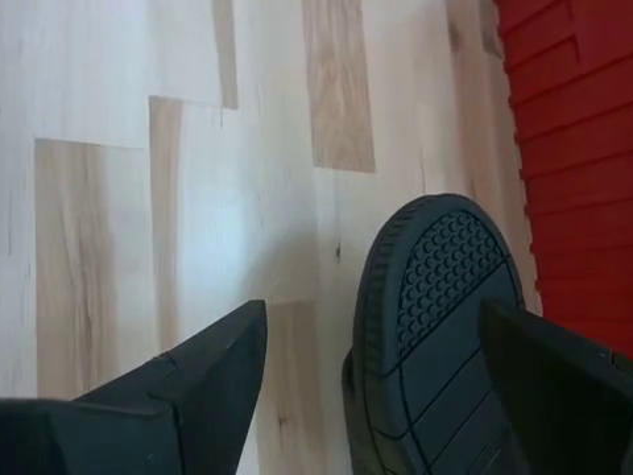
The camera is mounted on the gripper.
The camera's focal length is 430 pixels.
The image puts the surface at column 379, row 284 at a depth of 16.5 centimetres.
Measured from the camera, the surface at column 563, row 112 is 32.4 centimetres away.
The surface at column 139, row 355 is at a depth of 18.1 centimetres.
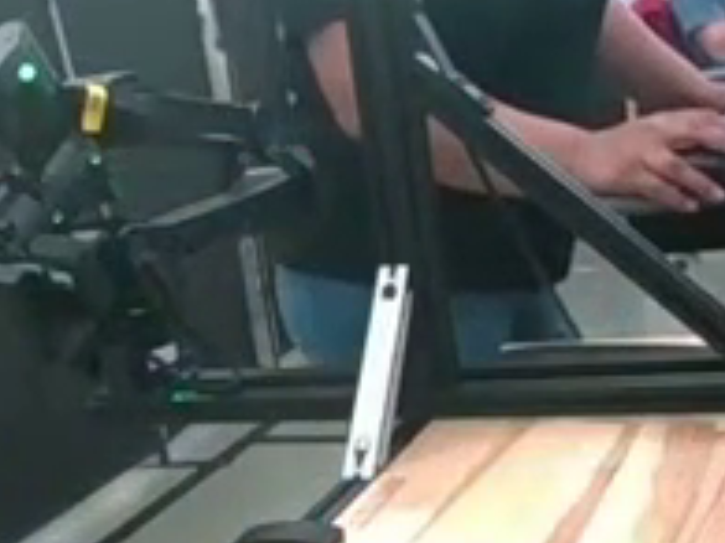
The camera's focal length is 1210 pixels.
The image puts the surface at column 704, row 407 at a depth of 76.7 centimetres.
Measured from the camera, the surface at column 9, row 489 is 287.4 centimetres away.
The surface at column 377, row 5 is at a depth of 76.1 centimetres.
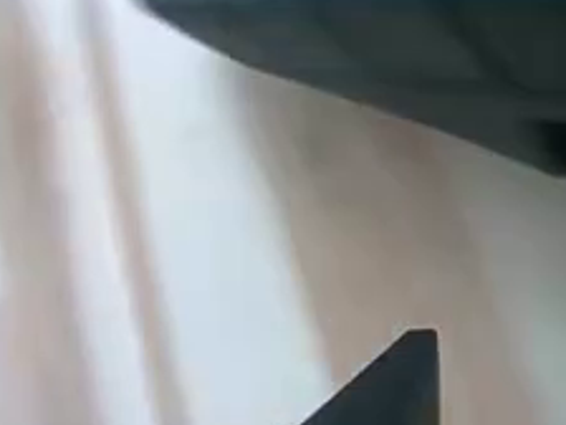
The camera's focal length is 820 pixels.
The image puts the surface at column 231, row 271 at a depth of 18.6 centimetres.
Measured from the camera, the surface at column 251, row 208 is 18.7 centimetres away.
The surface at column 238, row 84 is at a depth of 20.2 centimetres.
